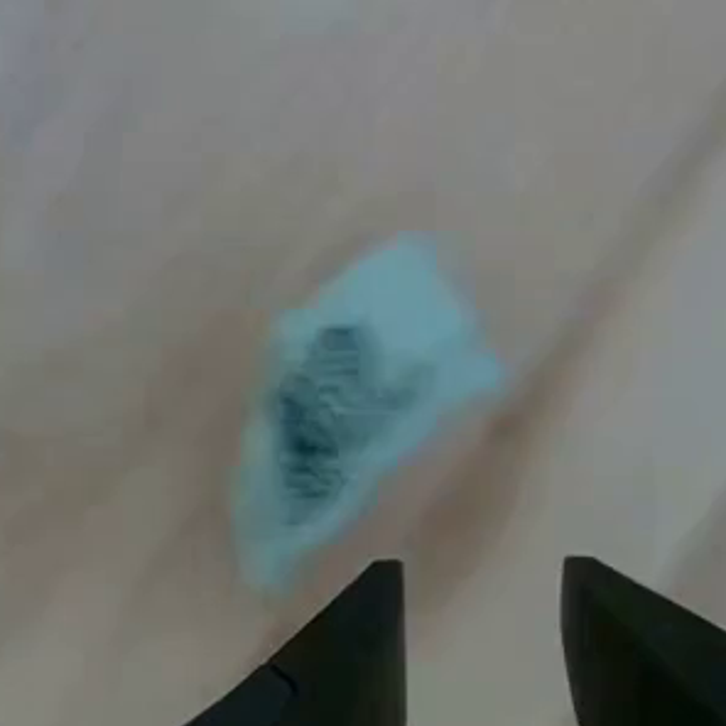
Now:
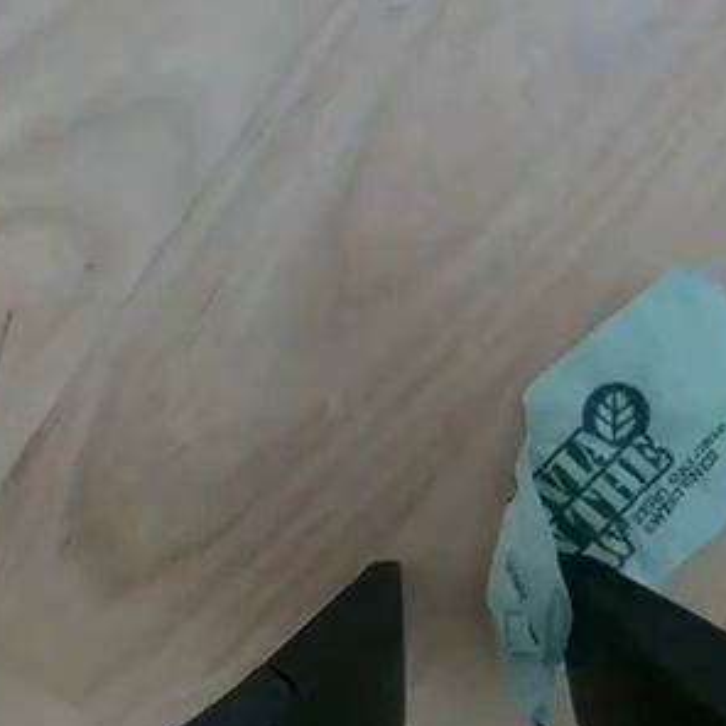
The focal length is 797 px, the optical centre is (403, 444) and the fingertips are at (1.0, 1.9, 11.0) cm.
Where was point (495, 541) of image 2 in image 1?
[236, 457]
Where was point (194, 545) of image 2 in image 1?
out of view
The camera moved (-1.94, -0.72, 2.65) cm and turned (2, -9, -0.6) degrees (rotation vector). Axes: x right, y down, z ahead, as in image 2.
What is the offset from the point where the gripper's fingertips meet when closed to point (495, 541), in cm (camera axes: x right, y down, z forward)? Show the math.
Match in image 1: (236, 457)
Lens distortion: small
With the camera's turn undone = (236, 457) rotated by (-2, 9, 0.6) degrees = (363, 483)
Parallax in x = 363 - 495 = -132 px
Pixels from centre = 363 - 403 = -40 px
Depth = (focal length · move right - pixels from centre · move ahead) / parallax = (797 · (-1.94) - (-40) · 2.65) / (-132) = (-1546.18 - (-106)) / (-132) = -1440.18 / (-132) = 10.9 cm
Right of the camera = (x - centre x) · depth / focal length = (495 - 403) · 10.9 / 797 = 1.3 cm
Down from the camera = (y - centre y) · depth / focal length = (541 - 444) · 10.9 / 797 = 1.3 cm
Offset = (right, down, depth) - fingertips = (1.3, 1.3, 10.9) - (1.0, 1.9, 11.0) = (0.3, -0.6, -0.1) cm
Between the fingers? yes
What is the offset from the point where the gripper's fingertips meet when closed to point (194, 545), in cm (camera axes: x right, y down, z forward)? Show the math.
Match in image 1: out of view, so can't triangulate
Estimated depth ≈ 10.6 cm
Right of the camera = (x - centre x) · depth / focal length = (194 - 403) · 10.6 / 797 = -2.8 cm
Down from the camera = (y - centre y) · depth / focal length = (545 - 444) · 10.6 / 797 = 1.3 cm
Offset = (right, down, depth) - fingertips = (-2.8, 1.3, 10.6) - (1.0, 1.9, 11.0) = (-3.8, -0.6, -0.4) cm
Between the fingers? maybe
